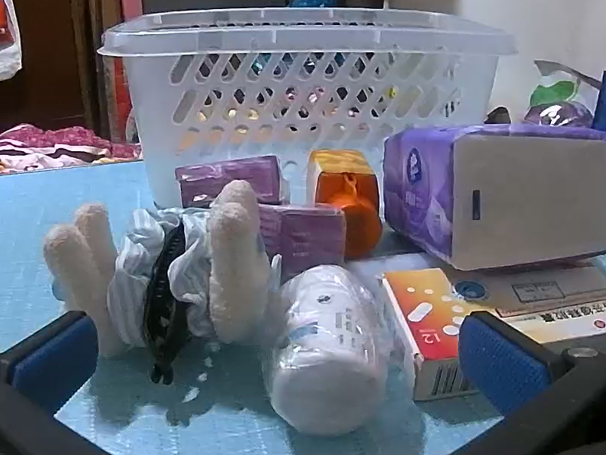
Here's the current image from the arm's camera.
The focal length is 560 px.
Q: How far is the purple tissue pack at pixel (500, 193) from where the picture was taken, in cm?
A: approximately 24.5cm
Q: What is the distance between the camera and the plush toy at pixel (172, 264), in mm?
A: approximately 228mm
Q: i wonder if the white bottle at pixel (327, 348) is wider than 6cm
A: no
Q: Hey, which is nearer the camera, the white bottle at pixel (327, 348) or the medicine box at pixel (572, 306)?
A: the white bottle
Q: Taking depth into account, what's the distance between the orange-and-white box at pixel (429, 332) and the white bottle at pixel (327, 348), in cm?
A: approximately 5.6cm
